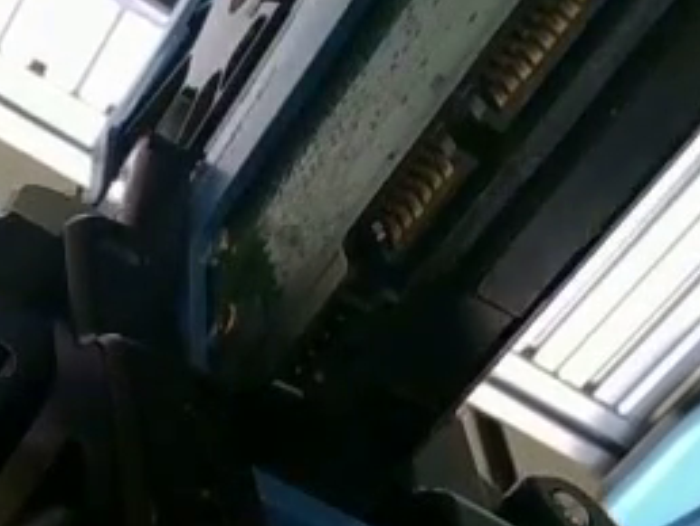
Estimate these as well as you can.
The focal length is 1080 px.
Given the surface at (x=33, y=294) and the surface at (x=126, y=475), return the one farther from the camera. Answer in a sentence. The farther one is the surface at (x=33, y=294).
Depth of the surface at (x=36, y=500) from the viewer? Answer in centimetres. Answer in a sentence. The depth is 9.5 cm.
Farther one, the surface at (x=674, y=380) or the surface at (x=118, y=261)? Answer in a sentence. It would be the surface at (x=674, y=380).
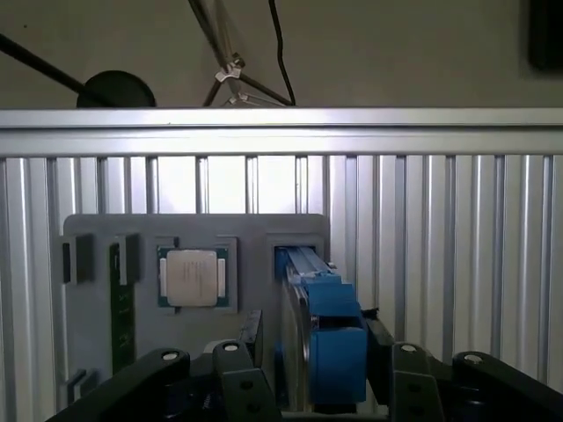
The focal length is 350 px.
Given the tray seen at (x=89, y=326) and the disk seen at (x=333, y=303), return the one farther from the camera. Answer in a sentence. The farther one is the tray.
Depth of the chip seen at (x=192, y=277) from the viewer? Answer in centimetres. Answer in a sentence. The depth is 25.9 cm.
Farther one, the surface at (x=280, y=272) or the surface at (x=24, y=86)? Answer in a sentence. It would be the surface at (x=24, y=86).
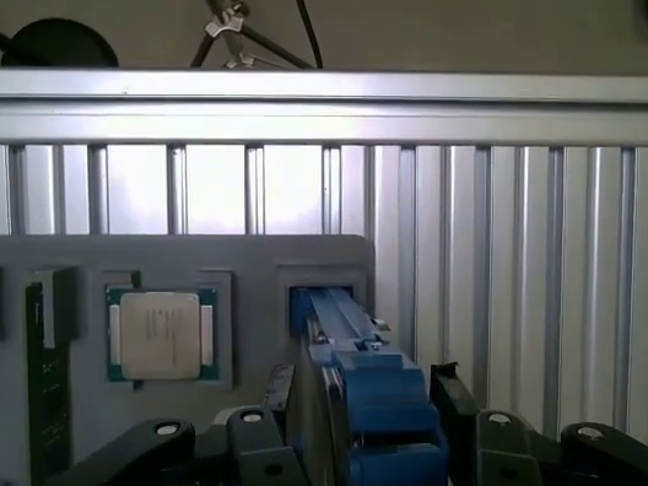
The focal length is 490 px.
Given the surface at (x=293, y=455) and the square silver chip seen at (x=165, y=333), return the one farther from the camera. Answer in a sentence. The farther one is the square silver chip seen at (x=165, y=333).
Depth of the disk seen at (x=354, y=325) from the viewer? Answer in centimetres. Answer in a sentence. The depth is 17.8 cm.
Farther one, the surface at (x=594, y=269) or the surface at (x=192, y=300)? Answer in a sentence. It would be the surface at (x=594, y=269).
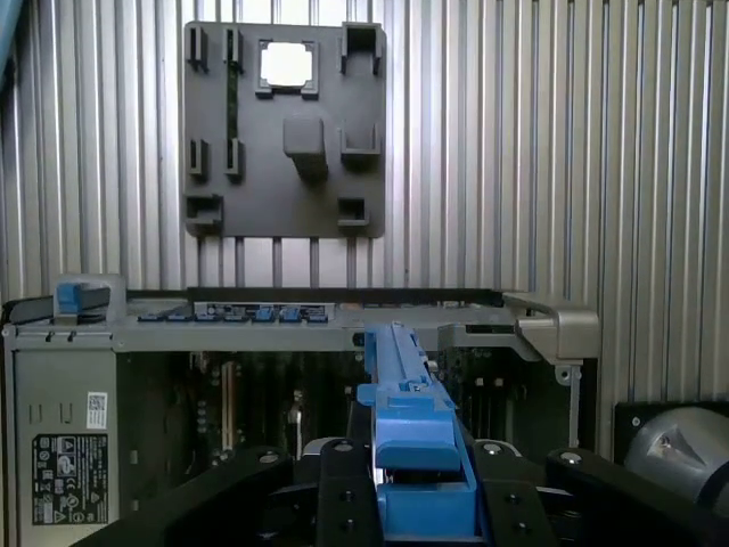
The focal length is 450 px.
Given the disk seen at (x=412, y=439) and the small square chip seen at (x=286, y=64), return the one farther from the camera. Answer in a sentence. The farther one is the small square chip.
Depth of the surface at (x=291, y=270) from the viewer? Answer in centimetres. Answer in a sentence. The depth is 47.8 cm.
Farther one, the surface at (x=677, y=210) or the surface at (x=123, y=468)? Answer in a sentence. It would be the surface at (x=677, y=210).
